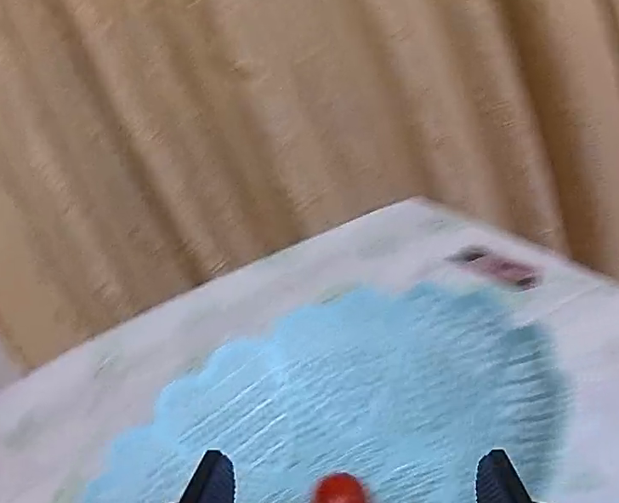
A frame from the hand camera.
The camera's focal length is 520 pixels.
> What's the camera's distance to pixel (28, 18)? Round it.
About 66 centimetres from the camera.
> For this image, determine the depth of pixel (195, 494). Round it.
About 9 centimetres.
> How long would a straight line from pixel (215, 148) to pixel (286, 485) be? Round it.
My estimate is 63 centimetres.
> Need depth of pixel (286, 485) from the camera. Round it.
Estimated at 24 centimetres.
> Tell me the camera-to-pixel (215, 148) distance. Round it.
Roughly 79 centimetres from the viewpoint.
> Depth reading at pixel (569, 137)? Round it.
I'd say 79 centimetres.
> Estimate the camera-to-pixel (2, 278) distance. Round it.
It's roughly 71 centimetres from the lens.
